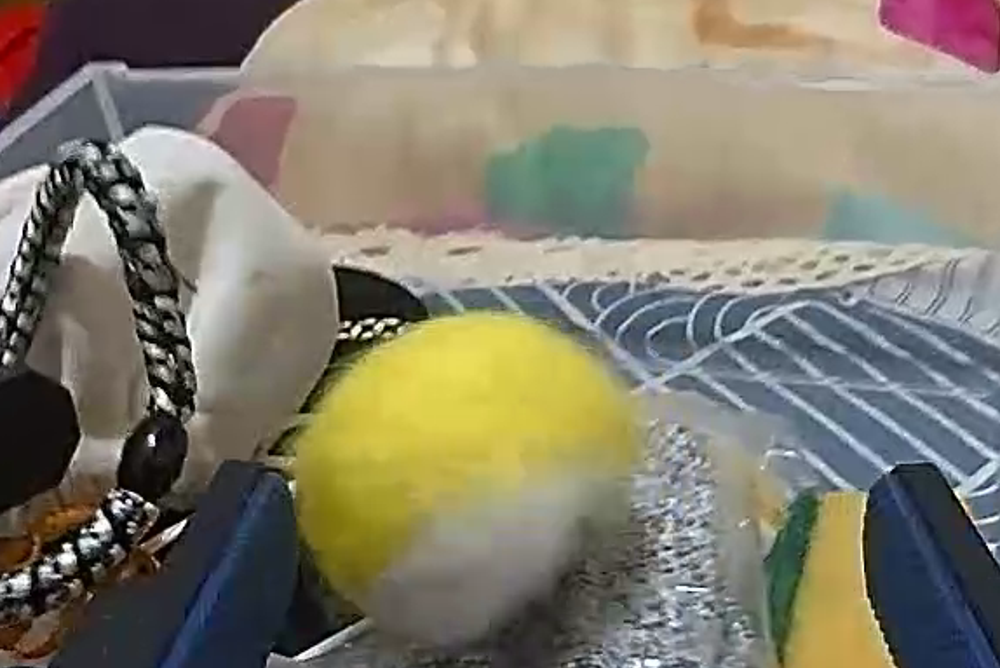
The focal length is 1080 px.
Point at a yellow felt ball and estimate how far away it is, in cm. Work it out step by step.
Pixel: (462, 454)
Edges: (342, 594), (573, 337)
Span in pixels = sqrt((573 - 342)^2 + (594 - 337)^2) = 346 px
True span ≈ 4.9 cm
Depth = focal length * true span / span in pixels = 1080 * 4.9 / 346 = 15.3 cm
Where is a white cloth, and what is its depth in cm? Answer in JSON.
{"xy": [250, 265], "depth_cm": 17.5}
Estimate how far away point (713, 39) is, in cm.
64.1
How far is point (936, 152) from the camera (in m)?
0.227
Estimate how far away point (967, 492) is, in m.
0.213
